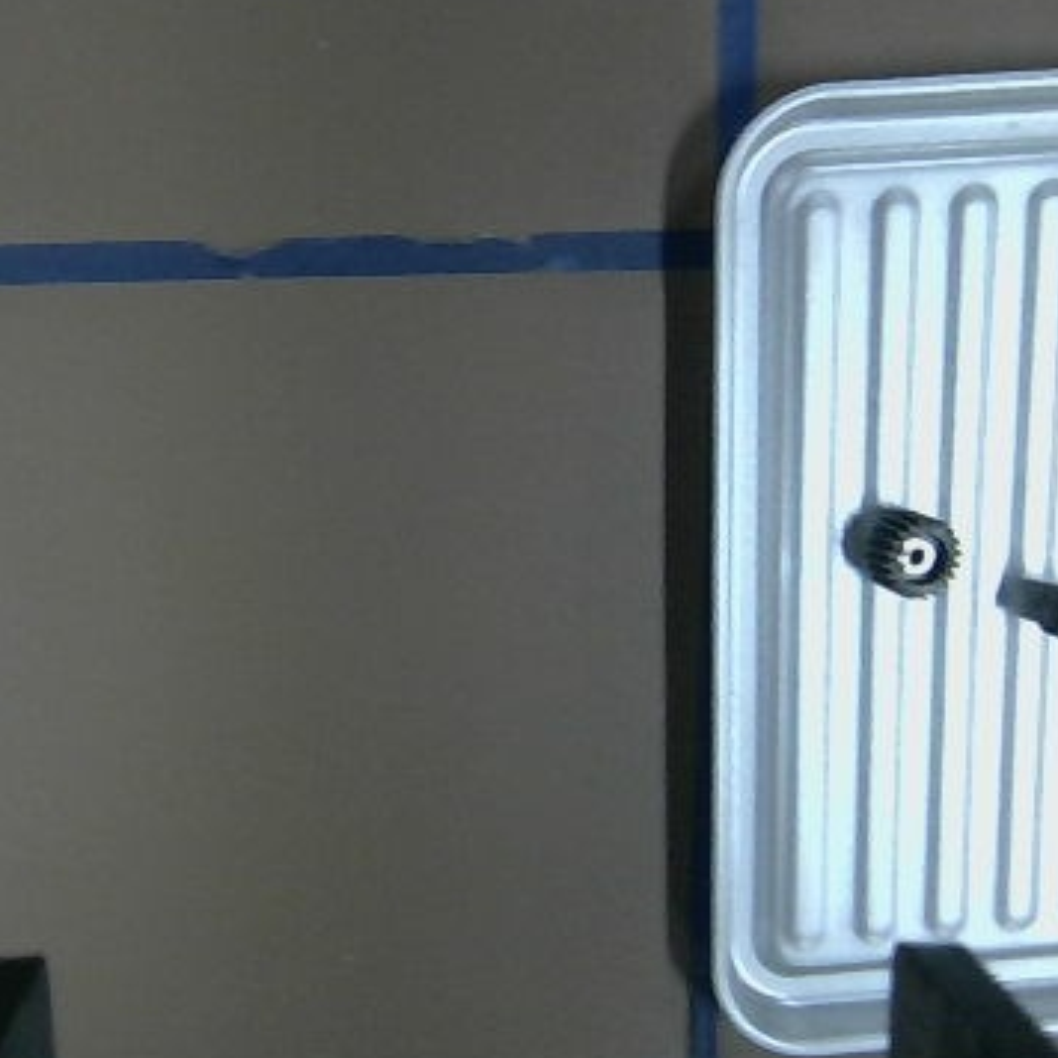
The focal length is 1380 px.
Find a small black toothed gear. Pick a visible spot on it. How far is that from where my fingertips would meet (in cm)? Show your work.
Where the fingertips would meet: pixel (461, 982), depth ≈ 16.0 cm
Small black toothed gear: pixel (910, 551), depth ≈ 36.2 cm
Forward = object depth − fingertip depth = 36.2 − 16.0 = 20.2 cm
Right of the fingertips ≈ 13.3 cm
Down from the fingertips ≈ -4.0 cm
Distance = √(forward² + right² + down²) = √(20.2² + 13.3² + (-4.0)²) = 24.5 cm
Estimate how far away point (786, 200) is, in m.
0.352
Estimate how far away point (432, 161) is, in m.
0.347
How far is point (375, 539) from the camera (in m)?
0.364
